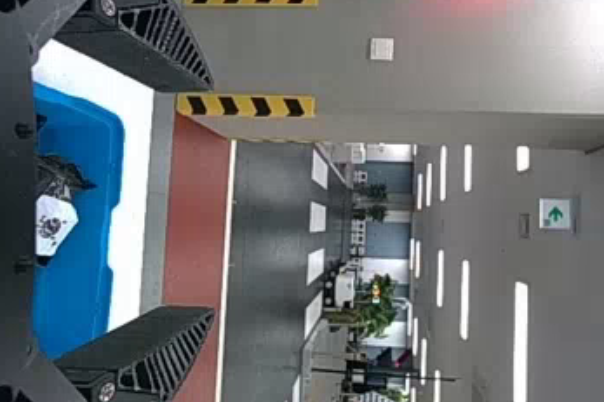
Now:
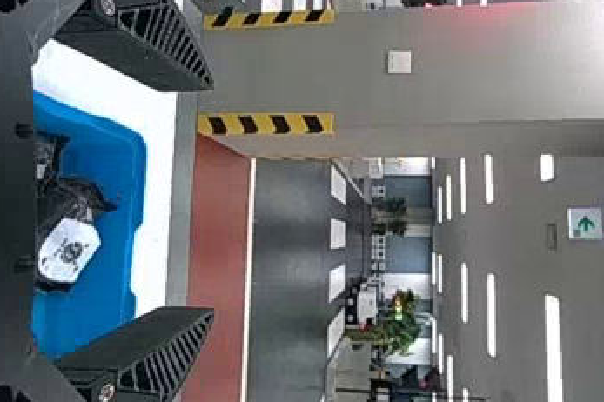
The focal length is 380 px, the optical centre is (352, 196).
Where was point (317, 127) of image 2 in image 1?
[298, 111]
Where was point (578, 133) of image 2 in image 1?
[552, 126]
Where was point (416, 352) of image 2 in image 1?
[392, 334]
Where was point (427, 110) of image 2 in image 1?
[407, 98]
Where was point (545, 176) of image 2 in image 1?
[521, 167]
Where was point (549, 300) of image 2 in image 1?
[519, 286]
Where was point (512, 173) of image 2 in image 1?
[490, 162]
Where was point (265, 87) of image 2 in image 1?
[246, 68]
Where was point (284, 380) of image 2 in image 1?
[260, 359]
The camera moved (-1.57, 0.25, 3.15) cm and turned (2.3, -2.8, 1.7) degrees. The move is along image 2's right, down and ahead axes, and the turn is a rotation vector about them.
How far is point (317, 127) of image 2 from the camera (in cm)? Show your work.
Same point in image 1: (298, 111)
Lens distortion: small
With the camera's turn undone = (298, 111) rotated by (-2.3, 2.8, -1.7) degrees = (315, 129)
Disparity in x = 315 - 317 = -2 px, too small to triangulate
Depth by eye ~ 209.5 cm
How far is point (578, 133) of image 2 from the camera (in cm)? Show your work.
Same point in image 1: (552, 126)
Lens distortion: small
With the camera's turn undone = (552, 126) rotated by (-2.3, 2.8, -1.7) degrees = (573, 134)
Disparity in x = 573 - 578 = -5 px, too small to triangulate
Depth by eye ~ 211.5 cm
